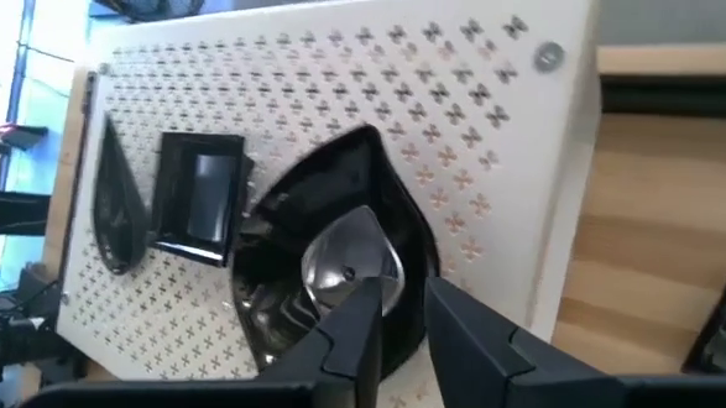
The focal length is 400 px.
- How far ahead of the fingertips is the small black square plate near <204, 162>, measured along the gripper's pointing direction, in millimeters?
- Approximately 103 mm.
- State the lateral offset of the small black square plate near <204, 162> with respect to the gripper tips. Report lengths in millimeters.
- 94 mm left.
